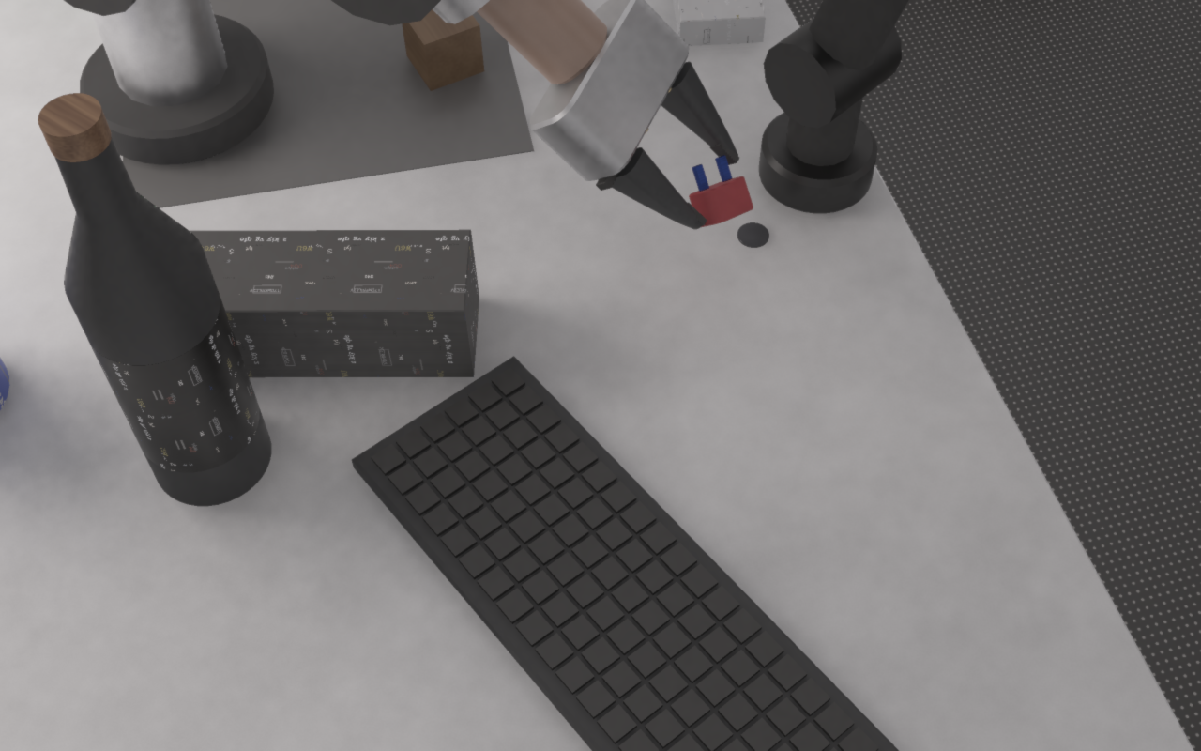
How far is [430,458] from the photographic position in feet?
2.979

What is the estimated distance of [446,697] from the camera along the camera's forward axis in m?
0.831

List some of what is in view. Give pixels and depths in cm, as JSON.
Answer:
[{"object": "block", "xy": [444, 49], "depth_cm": 110.5}, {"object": "bottle", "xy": [155, 319], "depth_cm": 76.1}]

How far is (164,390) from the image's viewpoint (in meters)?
0.808

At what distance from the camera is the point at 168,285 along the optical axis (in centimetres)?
75.9

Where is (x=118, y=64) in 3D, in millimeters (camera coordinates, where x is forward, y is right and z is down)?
(1049, -353, -228)

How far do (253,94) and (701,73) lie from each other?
34.8cm

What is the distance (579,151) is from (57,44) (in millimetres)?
537

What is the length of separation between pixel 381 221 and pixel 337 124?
109 mm

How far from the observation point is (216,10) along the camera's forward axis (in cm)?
119.0

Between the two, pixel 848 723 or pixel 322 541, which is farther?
pixel 322 541

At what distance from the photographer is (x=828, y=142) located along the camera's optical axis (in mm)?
1012

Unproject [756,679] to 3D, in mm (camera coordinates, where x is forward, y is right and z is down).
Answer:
(817, 89, 173)

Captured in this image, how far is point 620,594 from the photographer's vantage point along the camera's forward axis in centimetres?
85.0

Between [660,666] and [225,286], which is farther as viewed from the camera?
[225,286]

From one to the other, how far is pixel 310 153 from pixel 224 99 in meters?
0.074

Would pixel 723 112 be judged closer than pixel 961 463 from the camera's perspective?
No

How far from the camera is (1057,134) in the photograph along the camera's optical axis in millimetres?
2341
